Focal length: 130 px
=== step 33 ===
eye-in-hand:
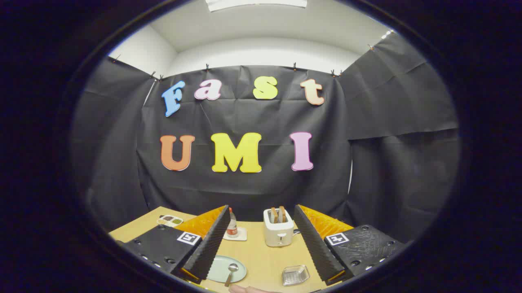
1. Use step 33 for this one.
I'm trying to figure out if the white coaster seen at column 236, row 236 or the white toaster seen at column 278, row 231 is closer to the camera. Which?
white toaster
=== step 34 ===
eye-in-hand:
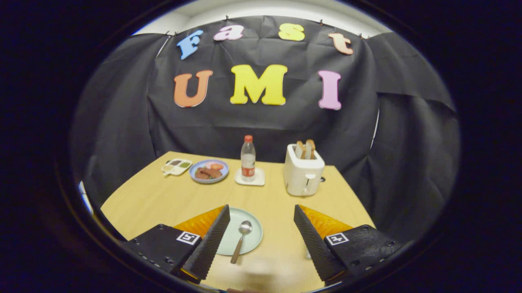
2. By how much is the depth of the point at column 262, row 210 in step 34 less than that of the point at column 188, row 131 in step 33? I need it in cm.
42.9
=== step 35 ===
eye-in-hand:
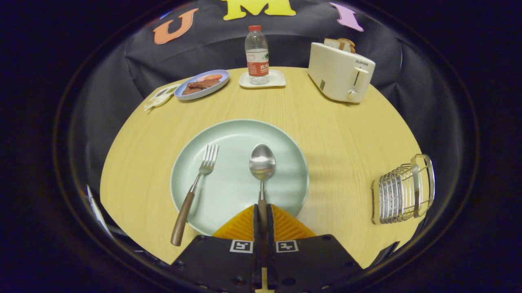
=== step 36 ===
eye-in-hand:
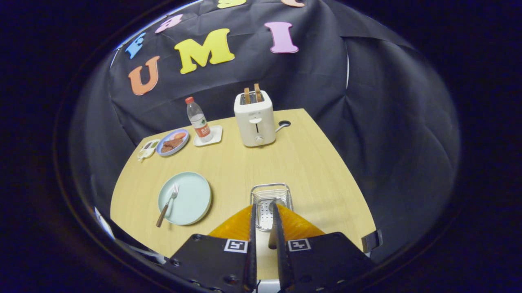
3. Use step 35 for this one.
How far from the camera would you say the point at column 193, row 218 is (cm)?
14.2
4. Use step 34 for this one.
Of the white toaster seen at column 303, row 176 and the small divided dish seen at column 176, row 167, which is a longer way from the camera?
small divided dish
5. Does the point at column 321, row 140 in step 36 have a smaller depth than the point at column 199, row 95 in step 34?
yes
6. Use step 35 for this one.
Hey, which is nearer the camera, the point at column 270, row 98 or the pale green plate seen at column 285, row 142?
pale green plate seen at column 285, row 142
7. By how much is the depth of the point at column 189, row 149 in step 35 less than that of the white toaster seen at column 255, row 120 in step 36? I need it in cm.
18.9
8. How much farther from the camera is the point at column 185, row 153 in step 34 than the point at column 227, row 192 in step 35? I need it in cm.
63.5
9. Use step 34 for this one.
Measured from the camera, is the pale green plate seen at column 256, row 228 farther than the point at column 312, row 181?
no
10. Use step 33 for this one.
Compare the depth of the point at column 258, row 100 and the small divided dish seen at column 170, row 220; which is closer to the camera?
small divided dish seen at column 170, row 220
